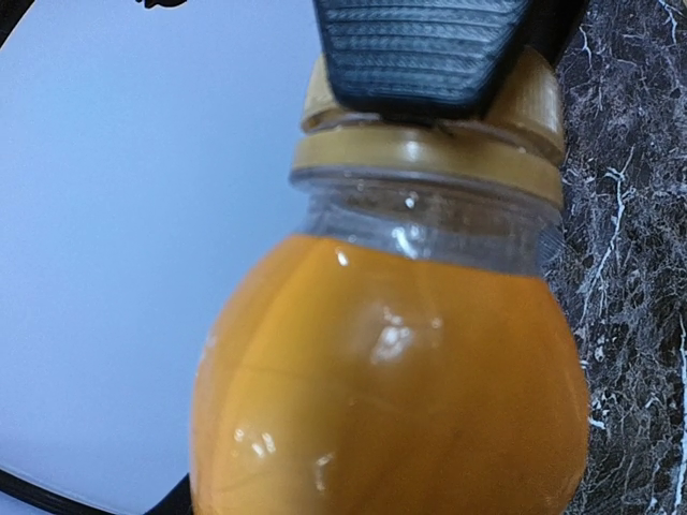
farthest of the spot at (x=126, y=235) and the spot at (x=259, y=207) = spot at (x=259, y=207)
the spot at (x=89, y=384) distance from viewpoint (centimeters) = 48
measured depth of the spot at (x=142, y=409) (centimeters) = 51
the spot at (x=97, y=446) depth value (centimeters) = 48
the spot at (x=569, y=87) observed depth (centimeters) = 46
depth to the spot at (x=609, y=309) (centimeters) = 32
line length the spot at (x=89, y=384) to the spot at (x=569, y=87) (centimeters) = 91
